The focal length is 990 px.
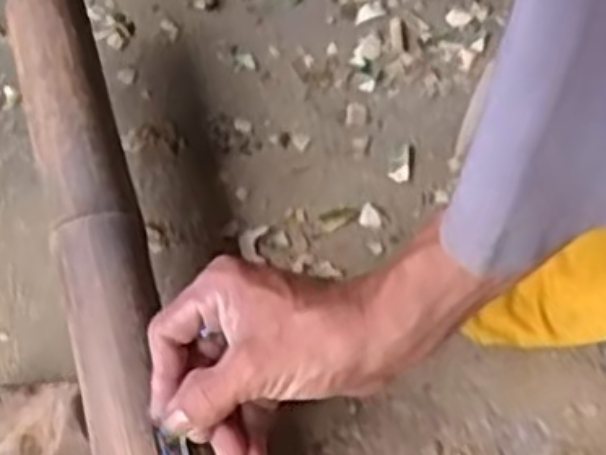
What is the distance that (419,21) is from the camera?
678mm

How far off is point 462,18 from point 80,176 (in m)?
0.301

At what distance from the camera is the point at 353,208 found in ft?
2.014

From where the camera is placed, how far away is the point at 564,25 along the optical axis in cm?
29.9

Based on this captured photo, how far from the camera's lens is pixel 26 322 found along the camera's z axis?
0.559m

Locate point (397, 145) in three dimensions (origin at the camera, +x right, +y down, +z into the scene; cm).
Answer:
(5.5, -5.2, 63.2)

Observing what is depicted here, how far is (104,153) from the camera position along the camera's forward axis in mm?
525

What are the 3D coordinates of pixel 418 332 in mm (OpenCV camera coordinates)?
(46, 43, 439)

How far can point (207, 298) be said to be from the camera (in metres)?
0.456

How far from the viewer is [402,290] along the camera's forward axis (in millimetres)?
436

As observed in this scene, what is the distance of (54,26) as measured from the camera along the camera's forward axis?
1.782 feet

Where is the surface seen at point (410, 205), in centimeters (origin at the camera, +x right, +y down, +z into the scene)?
(6.1, -1.5, 61.6)

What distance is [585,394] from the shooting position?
579mm
